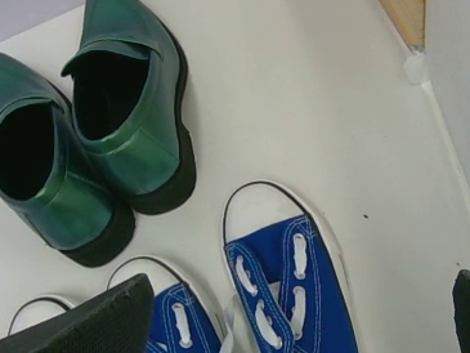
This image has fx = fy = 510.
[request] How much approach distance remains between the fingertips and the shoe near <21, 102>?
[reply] 28.9 cm.
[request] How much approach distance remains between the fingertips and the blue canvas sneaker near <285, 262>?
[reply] 14.2 cm.
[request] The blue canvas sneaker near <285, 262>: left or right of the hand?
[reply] The blue canvas sneaker near <285, 262>? left.
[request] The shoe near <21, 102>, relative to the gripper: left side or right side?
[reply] left
